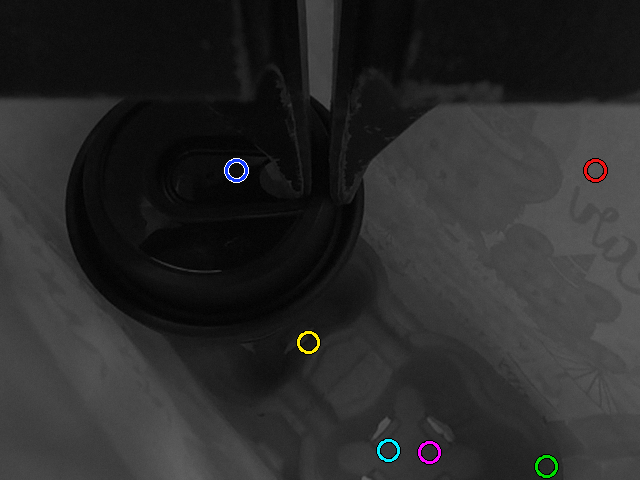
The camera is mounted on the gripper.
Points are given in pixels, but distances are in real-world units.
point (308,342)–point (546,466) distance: 4.8 inches.
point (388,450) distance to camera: 10.5 inches.
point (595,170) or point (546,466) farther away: Point (546,466).
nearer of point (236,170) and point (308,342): Point (236,170).
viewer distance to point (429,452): 10.5 inches.
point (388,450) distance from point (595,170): 7.3 inches.
